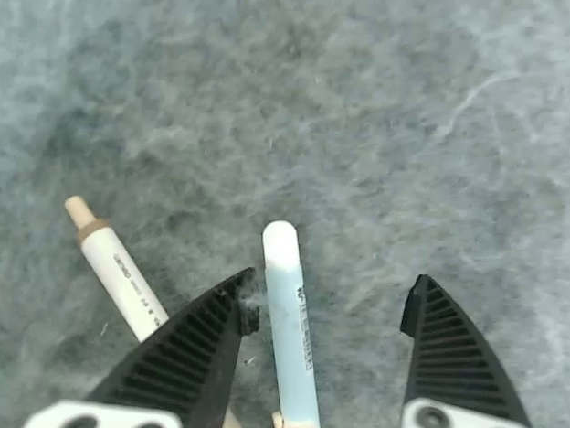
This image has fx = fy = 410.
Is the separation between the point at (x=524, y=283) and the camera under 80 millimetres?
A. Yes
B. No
B
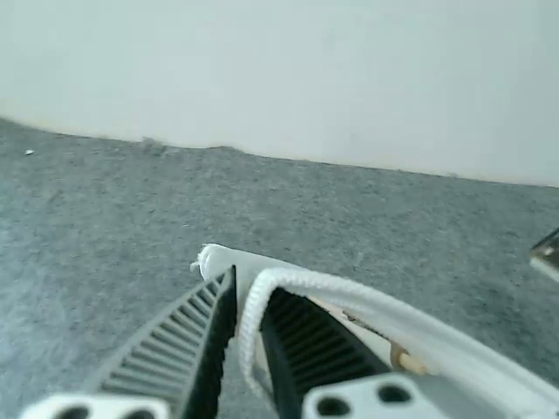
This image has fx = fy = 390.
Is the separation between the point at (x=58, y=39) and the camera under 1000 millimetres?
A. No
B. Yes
B
